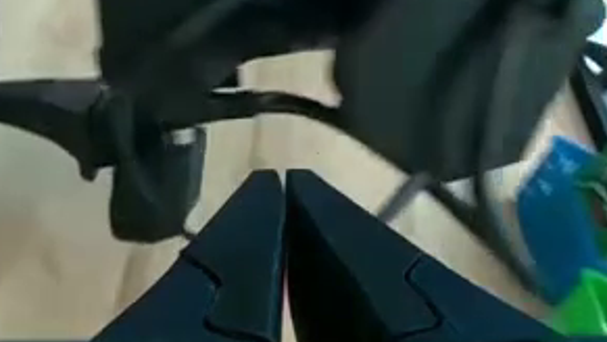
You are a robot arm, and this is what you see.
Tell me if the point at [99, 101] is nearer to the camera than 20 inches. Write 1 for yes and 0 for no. 1
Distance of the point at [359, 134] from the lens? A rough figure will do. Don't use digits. seven inches
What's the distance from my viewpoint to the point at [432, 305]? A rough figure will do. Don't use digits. three inches
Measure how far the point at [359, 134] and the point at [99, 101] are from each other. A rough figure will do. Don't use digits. five inches
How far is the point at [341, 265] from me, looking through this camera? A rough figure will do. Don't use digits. three inches
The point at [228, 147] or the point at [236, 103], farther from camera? the point at [228, 147]
